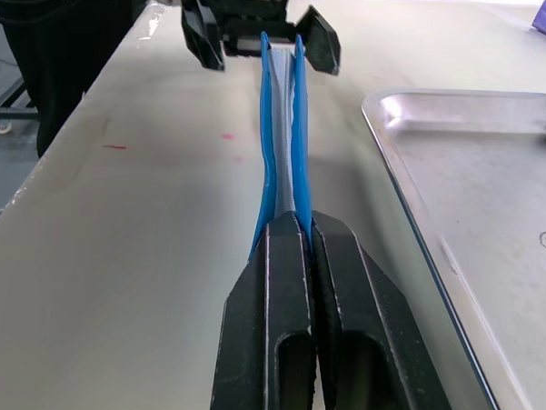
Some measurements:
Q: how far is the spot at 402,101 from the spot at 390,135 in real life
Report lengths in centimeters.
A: around 2.8 cm
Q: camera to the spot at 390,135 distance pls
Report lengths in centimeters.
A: around 27.8 cm
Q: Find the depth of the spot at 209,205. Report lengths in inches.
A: around 8.4 in
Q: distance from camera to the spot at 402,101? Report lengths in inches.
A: around 10.8 in
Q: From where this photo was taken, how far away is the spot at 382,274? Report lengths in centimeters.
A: around 6.7 cm
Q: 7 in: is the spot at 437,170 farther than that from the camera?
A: yes
